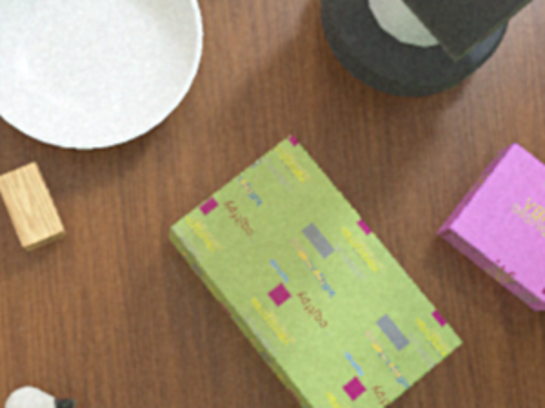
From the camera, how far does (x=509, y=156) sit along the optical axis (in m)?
0.587

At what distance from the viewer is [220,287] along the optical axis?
0.517m

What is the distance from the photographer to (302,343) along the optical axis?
0.518 m

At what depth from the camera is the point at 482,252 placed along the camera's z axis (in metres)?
0.574

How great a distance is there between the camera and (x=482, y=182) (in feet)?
1.930

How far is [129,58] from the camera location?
584 mm

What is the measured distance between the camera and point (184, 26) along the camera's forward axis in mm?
575

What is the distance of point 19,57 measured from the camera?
22.45 inches
